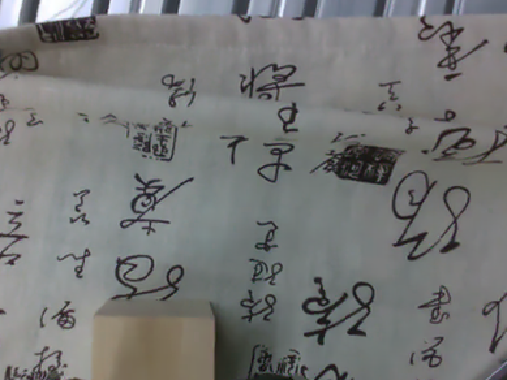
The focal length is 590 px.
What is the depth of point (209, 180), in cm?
33.8
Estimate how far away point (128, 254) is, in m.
0.337
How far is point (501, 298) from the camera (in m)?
0.335
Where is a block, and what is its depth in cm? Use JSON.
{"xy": [154, 339], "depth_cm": 27.9}
